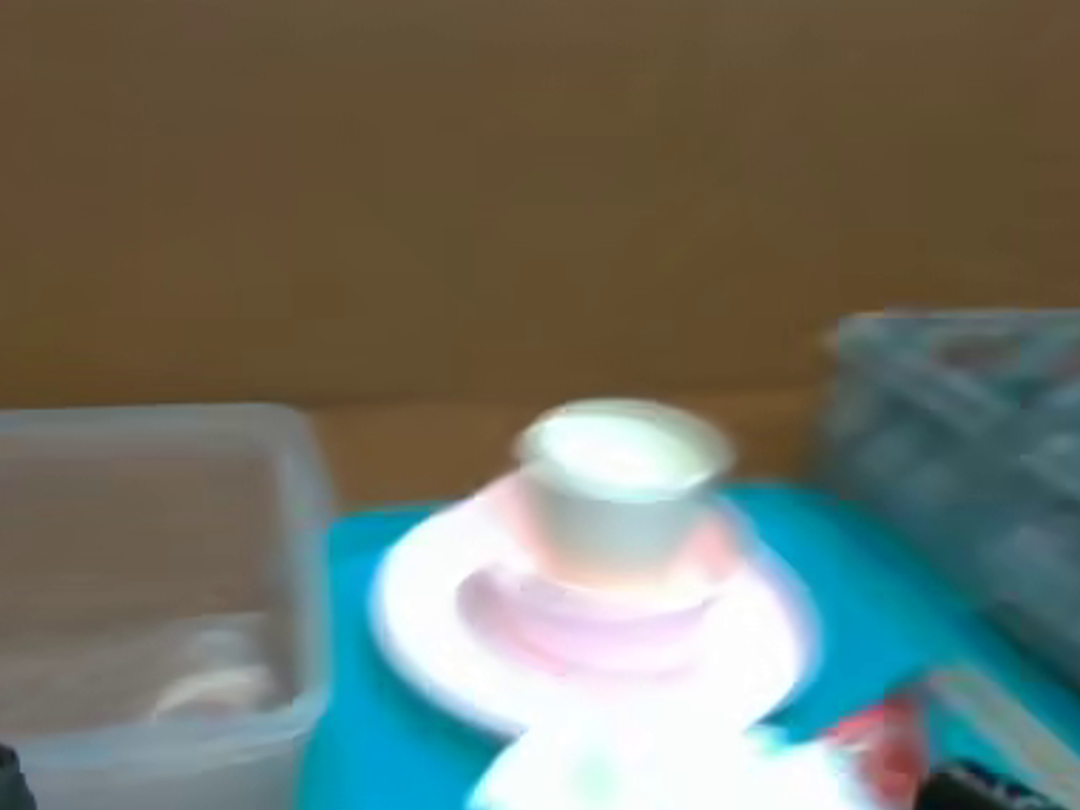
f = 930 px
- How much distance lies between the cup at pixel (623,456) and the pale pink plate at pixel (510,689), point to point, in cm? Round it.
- 11 centimeters.
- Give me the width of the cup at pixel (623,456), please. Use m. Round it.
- 0.08 meters.
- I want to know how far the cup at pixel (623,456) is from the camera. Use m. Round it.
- 0.39 meters.
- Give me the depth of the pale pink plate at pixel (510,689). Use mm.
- 359 millimeters.
